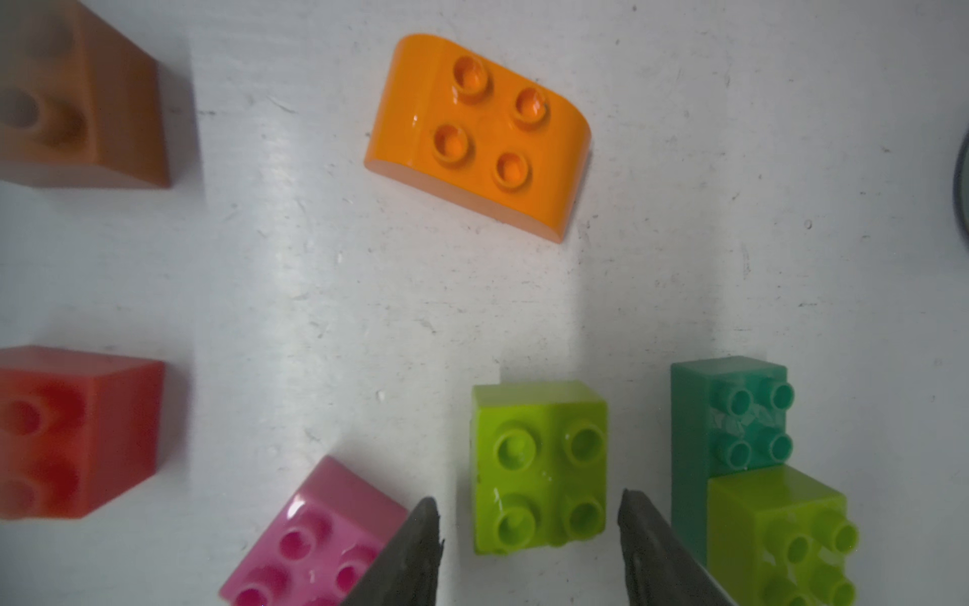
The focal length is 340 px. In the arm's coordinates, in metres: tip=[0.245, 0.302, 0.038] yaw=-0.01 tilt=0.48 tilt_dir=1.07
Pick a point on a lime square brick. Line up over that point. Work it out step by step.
Lime square brick: at (541, 460)
Where the gripper would land: (516, 508)
Error right in the image: about 0.004 m
Error up in the image: about 0.016 m
Image right, in the arm's axes = (cos(yaw), sin(yaw)) = (cos(-0.01), sin(-0.01)) = (1.000, -0.010)
Image up, in the arm's axes = (-sin(yaw), cos(yaw)) = (0.010, 1.000)
Move = error right * image right + error up * image up = 0.004 * (1.000, -0.010) + 0.016 * (0.010, 1.000) = (0.004, 0.016) m
Target = tip + move = (0.245, 0.302) + (0.004, 0.016) = (0.249, 0.318) m
Distance to move = sqrt(0.004^2 + 0.016^2) = 0.016 m
Lined up to begin with (within 0.02 m)? 0.016 < 0.02, so yes
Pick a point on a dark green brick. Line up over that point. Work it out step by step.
Dark green brick: at (735, 415)
Where the gripper would land: (516, 508)
Error right in the image: about 0.073 m
Error up in the image: about 0.020 m
Image right, in the arm's axes = (cos(yaw), sin(yaw)) = (cos(-0.01), sin(-0.01)) = (1.000, -0.010)
Image up, in the arm's axes = (-sin(yaw), cos(yaw)) = (0.010, 1.000)
Move = error right * image right + error up * image up = 0.073 * (1.000, -0.010) + 0.020 * (0.010, 1.000) = (0.073, 0.019) m
Target = tip + move = (0.245, 0.302) + (0.073, 0.019) = (0.318, 0.321) m
Distance to move = sqrt(0.073^2 + 0.019^2) = 0.075 m
Lined up to begin with (within 0.02 m)? 0.075 >= 0.02, so no
